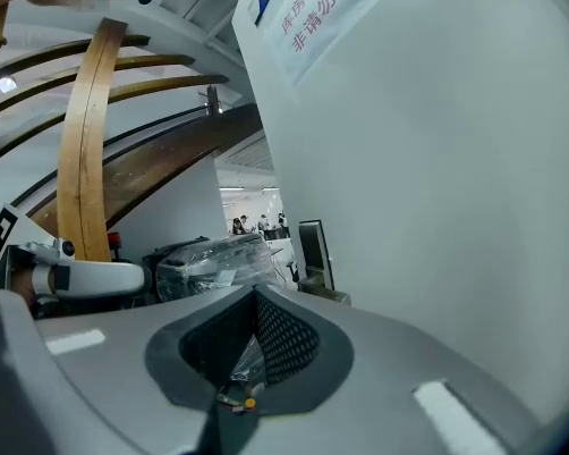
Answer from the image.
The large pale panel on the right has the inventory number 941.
Estimate the true distance between the spot at (189, 234) and the spot at (201, 212).
=> Around 0.367 metres
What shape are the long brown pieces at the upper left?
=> They are long, curved strips, like arching ribs.
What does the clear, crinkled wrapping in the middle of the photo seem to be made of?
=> It seems to be made of thin plastic film.
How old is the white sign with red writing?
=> The photo can't show its age.
Range to the spot at (310, 249)?
=> Around 0.382 metres
Next, the distance between the spot at (310, 249) and the spot at (314, 201).
=> Around 0.105 metres
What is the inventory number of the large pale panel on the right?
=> Its inventory number is 941.
